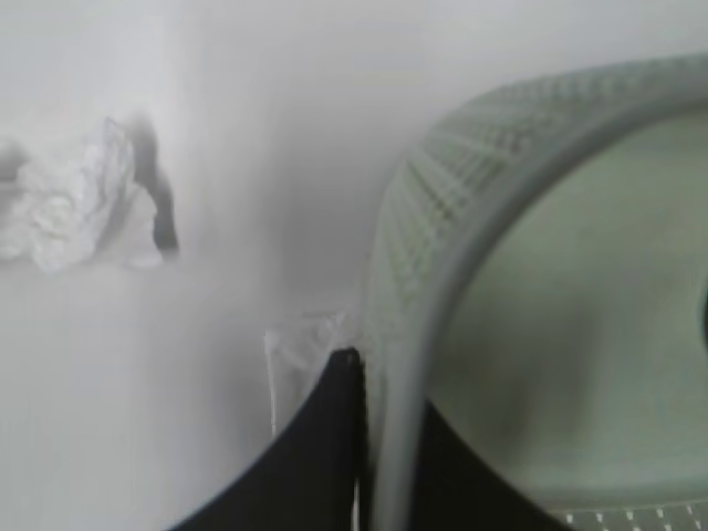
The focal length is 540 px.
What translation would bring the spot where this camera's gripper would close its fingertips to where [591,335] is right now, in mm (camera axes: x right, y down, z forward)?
(67, -7, 42)

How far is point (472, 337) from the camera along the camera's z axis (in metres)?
0.157

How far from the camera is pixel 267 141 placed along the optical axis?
0.187m

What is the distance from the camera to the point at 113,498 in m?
0.210

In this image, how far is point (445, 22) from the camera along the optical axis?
18.7cm

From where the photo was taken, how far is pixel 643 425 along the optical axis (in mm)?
171

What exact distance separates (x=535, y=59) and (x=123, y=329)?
0.577ft

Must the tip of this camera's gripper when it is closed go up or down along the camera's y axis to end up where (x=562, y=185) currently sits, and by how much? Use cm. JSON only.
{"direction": "up", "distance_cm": 5.0}

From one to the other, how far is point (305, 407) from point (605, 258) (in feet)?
0.352

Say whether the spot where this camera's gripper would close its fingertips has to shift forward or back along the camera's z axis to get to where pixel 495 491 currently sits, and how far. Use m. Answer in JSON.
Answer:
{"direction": "back", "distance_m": 0.051}

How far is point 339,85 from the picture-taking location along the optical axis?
187 millimetres

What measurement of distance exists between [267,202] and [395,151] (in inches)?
1.95

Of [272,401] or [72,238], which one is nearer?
[72,238]

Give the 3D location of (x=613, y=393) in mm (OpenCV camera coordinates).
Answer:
(78, 44, 167)

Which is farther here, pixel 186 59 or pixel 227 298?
pixel 227 298

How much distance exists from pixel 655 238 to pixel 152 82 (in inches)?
6.36

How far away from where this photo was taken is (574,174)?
0.497ft

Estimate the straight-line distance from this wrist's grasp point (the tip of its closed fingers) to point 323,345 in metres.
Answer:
0.084

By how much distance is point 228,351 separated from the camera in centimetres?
20.4

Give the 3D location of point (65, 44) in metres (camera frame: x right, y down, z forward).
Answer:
(-0.090, -0.063, 0.168)

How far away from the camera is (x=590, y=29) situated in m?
0.196

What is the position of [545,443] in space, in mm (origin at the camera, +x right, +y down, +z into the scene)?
(57, 59, 166)

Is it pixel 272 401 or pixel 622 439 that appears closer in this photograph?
pixel 622 439

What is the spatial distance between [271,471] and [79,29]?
0.506 ft

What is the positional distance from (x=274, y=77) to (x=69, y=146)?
2.74 inches
